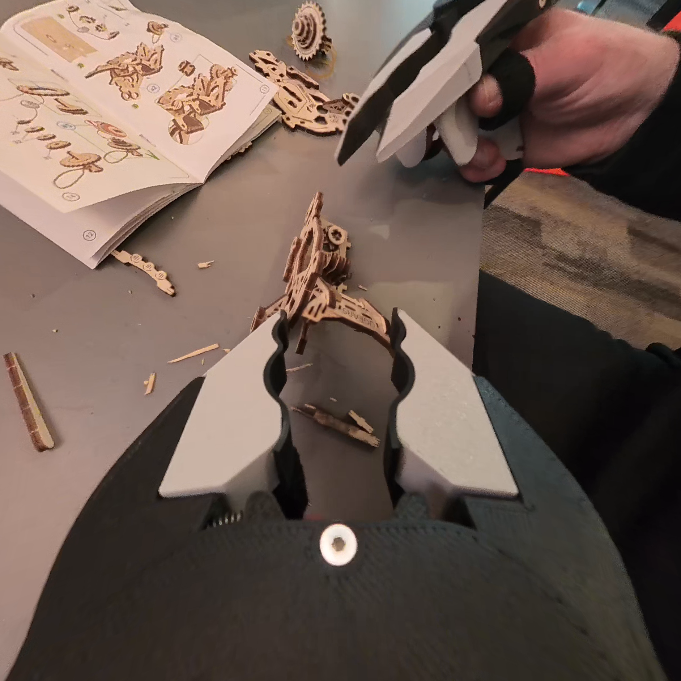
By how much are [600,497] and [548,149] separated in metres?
0.241

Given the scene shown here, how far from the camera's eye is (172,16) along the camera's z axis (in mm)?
233

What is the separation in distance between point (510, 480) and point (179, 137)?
0.256 m

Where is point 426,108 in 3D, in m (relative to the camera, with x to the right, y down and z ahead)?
(0.043, -0.116, 0.147)

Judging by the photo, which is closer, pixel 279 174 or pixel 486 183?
pixel 279 174

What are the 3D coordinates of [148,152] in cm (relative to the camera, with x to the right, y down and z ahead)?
(-12.2, -11.9, 18.7)

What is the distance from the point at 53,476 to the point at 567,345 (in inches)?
13.38

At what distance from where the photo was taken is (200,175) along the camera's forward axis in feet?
0.644

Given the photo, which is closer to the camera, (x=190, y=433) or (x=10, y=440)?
(x=190, y=433)

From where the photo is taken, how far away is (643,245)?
1.421m

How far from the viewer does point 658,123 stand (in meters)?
0.204

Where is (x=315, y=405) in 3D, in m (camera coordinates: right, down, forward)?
(-0.015, 0.039, 0.174)

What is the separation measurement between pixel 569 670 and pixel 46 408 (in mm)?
205

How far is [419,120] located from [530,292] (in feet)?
4.075

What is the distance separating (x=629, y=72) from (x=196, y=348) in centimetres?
31.0

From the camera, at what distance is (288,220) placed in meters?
0.206

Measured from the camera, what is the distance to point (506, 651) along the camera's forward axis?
38mm

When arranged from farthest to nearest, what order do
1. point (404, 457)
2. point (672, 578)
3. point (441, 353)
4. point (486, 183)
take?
1. point (486, 183)
2. point (672, 578)
3. point (441, 353)
4. point (404, 457)

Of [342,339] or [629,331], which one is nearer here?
[342,339]

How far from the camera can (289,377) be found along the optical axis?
0.576 ft

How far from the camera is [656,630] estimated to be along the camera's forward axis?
12.8 centimetres

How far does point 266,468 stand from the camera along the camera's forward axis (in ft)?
0.223

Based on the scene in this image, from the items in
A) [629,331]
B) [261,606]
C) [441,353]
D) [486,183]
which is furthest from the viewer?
[629,331]
